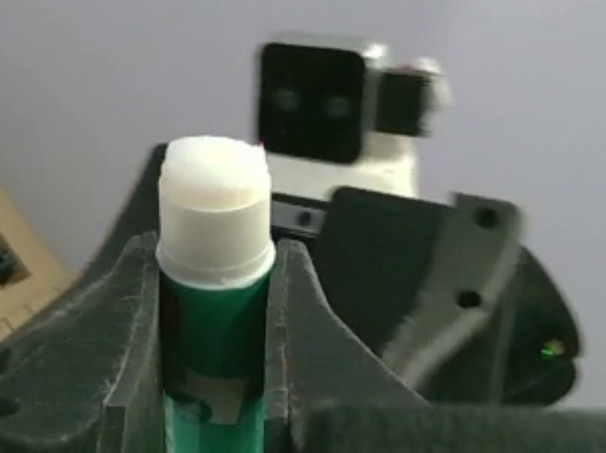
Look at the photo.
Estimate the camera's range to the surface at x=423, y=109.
approx. 0.28 m
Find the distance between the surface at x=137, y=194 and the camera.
approx. 0.25 m
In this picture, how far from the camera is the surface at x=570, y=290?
approx. 0.80 m
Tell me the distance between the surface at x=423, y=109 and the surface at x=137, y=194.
approx. 0.10 m
